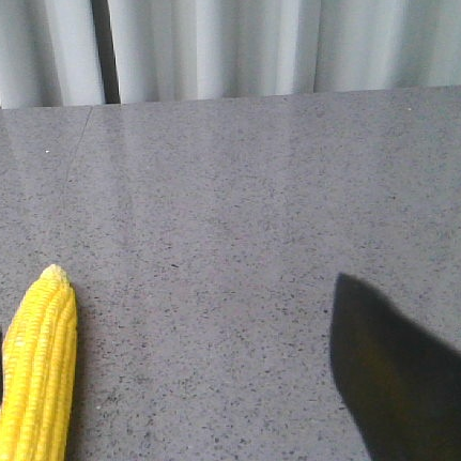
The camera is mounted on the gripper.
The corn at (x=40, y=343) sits 23.3 cm from the gripper's fingertips.
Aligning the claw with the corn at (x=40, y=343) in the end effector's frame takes 7.8 cm to the left and 13.2 cm down.
